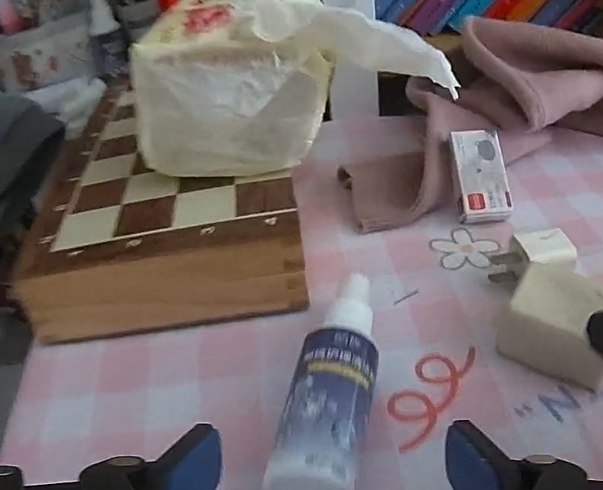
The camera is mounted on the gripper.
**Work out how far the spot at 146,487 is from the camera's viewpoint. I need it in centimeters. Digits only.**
9.6

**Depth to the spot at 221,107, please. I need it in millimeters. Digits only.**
271

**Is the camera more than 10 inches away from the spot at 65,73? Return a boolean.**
true

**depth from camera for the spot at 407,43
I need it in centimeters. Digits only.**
25.1

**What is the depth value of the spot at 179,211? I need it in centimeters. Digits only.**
28.1

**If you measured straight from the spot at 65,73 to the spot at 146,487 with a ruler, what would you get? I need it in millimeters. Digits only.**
546

